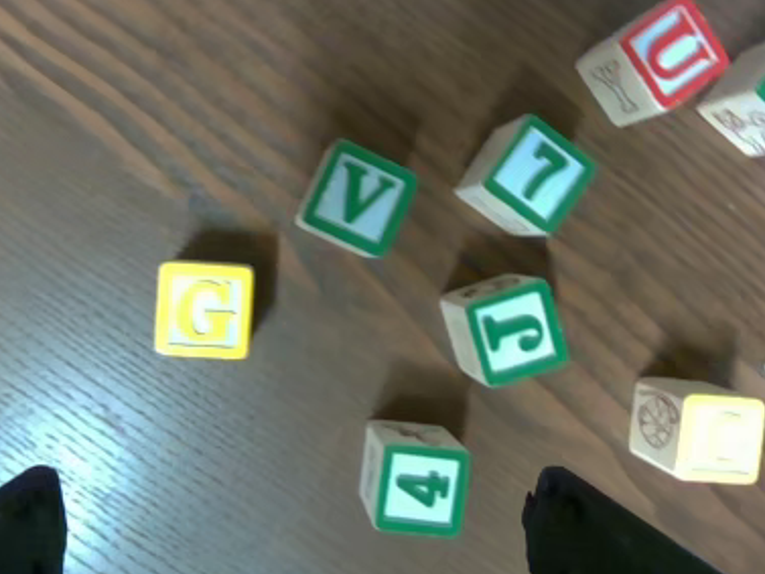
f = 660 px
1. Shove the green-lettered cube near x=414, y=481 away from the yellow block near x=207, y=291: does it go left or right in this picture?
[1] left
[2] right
2
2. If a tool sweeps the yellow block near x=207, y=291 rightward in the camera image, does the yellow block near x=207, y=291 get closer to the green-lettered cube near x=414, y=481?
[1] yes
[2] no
1
